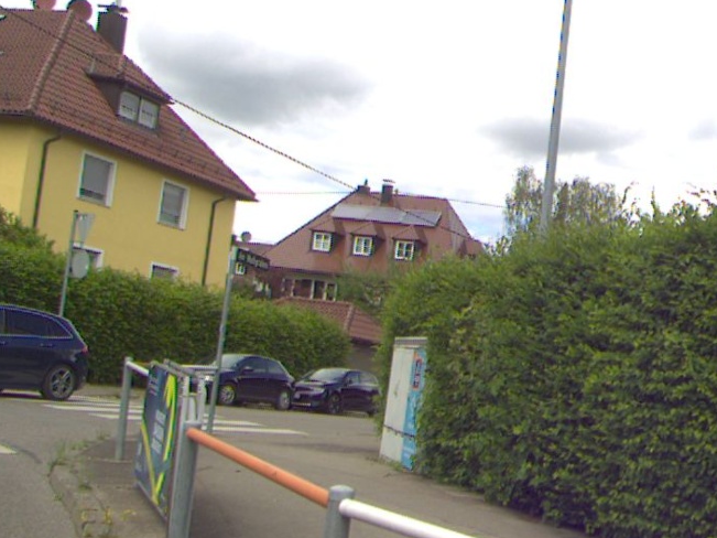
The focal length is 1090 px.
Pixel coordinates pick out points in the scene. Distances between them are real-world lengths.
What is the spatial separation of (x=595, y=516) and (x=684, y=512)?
1702 mm

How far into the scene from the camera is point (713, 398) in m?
6.87

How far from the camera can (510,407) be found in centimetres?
990

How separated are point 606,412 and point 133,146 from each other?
106ft

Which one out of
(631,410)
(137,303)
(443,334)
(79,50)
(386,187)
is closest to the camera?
(631,410)

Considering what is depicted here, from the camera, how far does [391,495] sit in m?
10.5

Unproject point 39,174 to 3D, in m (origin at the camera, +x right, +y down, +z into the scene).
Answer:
(-9.09, -2.58, 35.13)

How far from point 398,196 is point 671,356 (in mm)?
60015

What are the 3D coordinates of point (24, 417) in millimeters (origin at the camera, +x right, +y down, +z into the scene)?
(-4664, 2103, 16986)

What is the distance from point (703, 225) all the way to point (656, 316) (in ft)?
2.60

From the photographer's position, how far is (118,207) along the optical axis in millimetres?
38225

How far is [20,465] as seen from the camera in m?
11.3

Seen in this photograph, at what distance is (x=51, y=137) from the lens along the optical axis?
35.5m

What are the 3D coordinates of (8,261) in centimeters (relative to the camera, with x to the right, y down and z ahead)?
(-758, -9, 2668)

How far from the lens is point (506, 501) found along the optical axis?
33.1ft

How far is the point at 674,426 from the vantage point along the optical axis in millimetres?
7090

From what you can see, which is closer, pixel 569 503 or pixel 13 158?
pixel 569 503

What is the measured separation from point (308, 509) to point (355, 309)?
3303 cm

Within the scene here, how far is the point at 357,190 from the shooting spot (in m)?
68.4

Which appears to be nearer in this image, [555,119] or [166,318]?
[555,119]

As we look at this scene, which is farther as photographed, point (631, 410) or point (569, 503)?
point (569, 503)

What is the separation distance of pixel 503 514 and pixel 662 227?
321 cm

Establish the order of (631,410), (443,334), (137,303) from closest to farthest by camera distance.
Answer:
(631,410)
(443,334)
(137,303)
